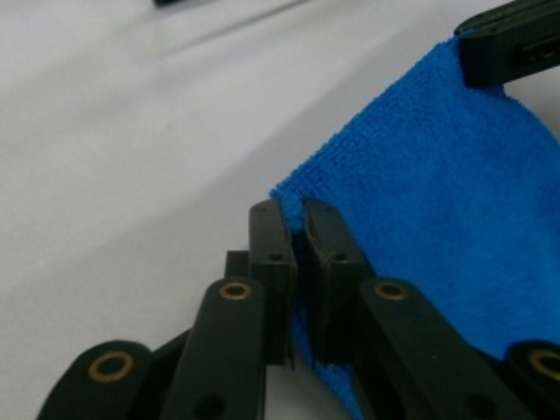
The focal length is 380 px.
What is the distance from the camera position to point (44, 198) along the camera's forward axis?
114 mm

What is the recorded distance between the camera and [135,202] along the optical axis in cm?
12.4

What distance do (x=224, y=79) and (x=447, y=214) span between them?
0.345 feet

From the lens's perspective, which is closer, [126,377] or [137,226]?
[126,377]

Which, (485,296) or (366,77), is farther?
(366,77)

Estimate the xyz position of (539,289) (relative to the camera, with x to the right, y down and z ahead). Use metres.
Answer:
(0.097, 0.030, 0.149)

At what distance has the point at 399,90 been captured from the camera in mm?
155

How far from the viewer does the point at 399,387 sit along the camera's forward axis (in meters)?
0.055

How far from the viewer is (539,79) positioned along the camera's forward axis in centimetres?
24.8

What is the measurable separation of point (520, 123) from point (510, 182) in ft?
0.097

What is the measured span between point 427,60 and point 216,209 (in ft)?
0.356

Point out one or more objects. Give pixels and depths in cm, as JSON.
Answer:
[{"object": "cloth", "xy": [459, 217], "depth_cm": 14.9}]

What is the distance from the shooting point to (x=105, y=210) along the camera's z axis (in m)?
0.119

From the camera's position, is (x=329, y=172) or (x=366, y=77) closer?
(x=329, y=172)

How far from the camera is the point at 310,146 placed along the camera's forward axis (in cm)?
16.2

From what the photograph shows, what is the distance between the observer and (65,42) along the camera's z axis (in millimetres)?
143

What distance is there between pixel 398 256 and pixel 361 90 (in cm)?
9.5

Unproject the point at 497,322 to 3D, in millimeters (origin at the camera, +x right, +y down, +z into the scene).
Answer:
(73, 38, 133)
